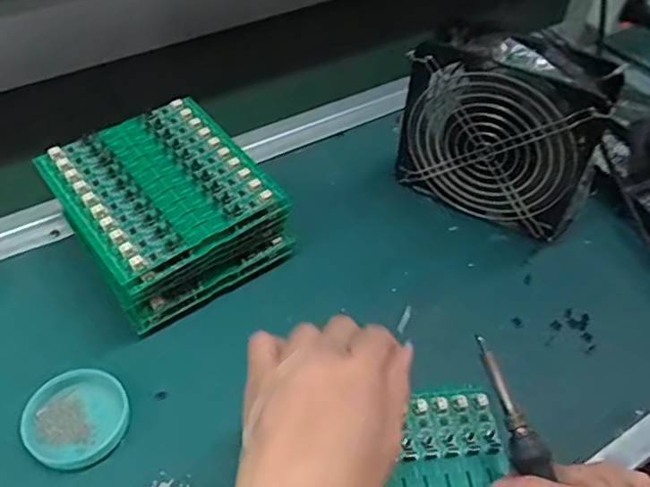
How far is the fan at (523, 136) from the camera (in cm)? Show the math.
Edge pixels: (409, 56), (606, 122)
True span ≈ 17.4 cm
Span in the image = √((606 − 409)² + (122 − 56)²) = 208 px
Focal length ≈ 610 px
Depth = focal length × true span / span in the image = 610 × 17.4 / 208 = 51.0 cm
